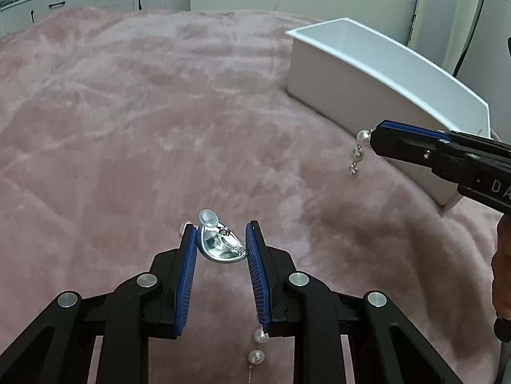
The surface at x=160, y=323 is 0.118 m above the bed.
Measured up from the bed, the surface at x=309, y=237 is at 0.000 m.
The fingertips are 0.076 m off the bed.
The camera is 0.198 m above the bed.
